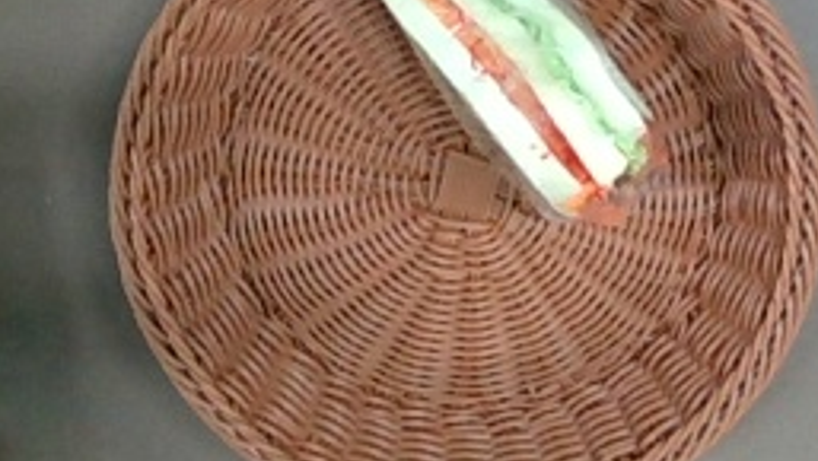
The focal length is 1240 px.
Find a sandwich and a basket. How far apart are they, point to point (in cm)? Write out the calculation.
Sandwich: pixel (504, 58), depth ~ 44.4 cm
Basket: pixel (313, 306), depth ~ 55.8 cm
Difference across the image ~ 13.6 cm
Depth difference = 55.8 - 44.4 = 11.4 cm
Distance = sqrt(difference across the image**2 + depth difference**2) = sqrt(13.6**2 + 11.4**2) = 17.7 cm
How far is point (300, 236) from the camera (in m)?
0.550
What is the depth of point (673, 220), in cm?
54.6
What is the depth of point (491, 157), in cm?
53.2
